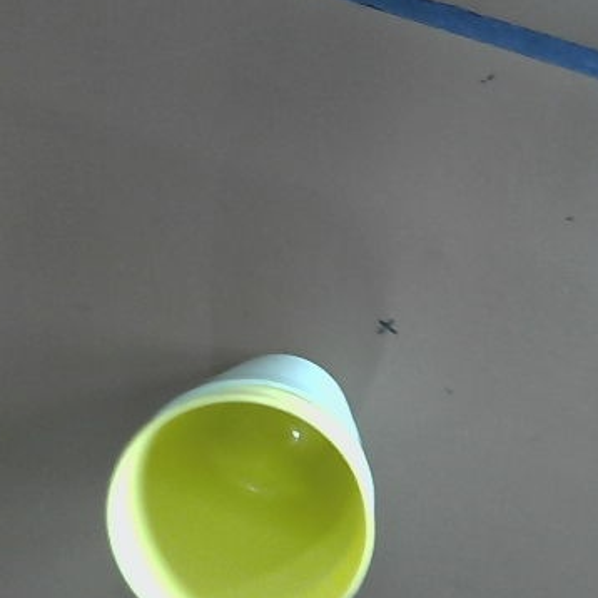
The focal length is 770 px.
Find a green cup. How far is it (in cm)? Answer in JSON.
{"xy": [241, 496], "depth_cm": 30.8}
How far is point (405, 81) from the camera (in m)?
0.303
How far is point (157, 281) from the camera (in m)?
0.315
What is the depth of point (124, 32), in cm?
30.4
